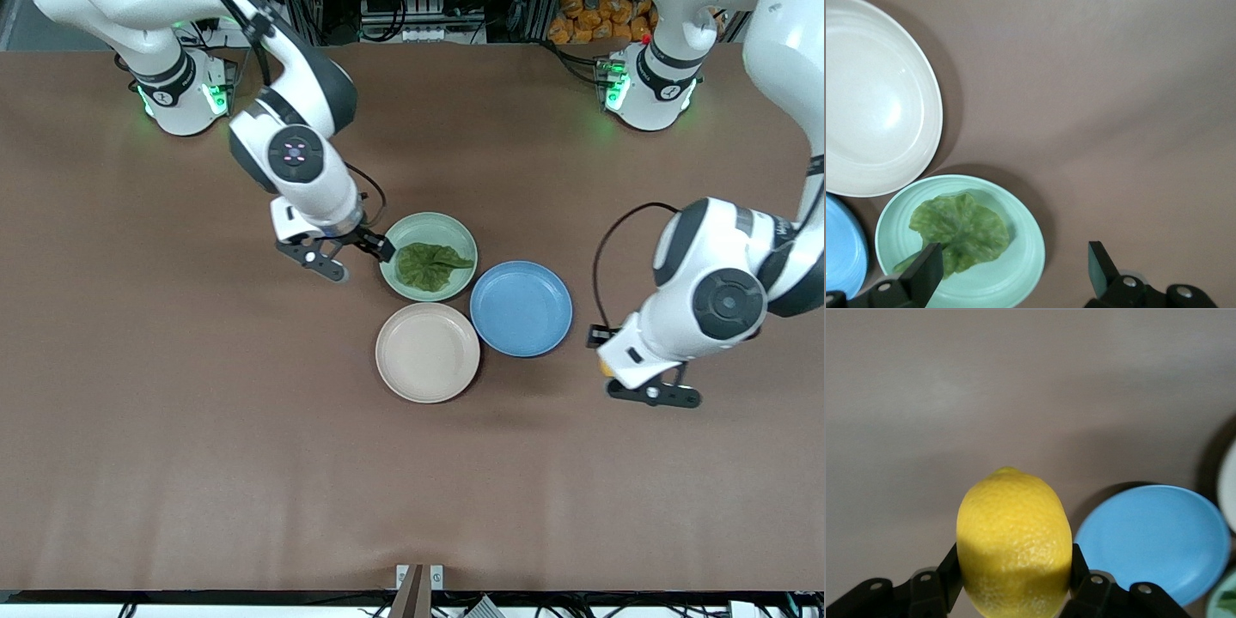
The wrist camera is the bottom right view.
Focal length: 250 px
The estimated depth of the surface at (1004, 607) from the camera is 11.1 cm.
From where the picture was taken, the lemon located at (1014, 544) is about 11.1 cm away.
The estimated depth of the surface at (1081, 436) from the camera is 31.4 cm.
